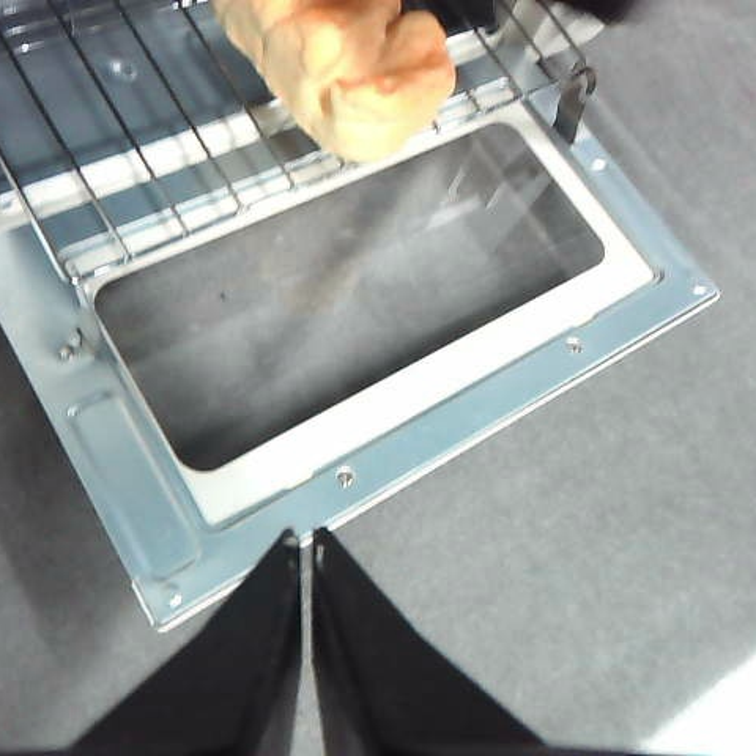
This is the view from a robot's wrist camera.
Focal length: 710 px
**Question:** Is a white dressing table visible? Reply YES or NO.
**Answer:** NO

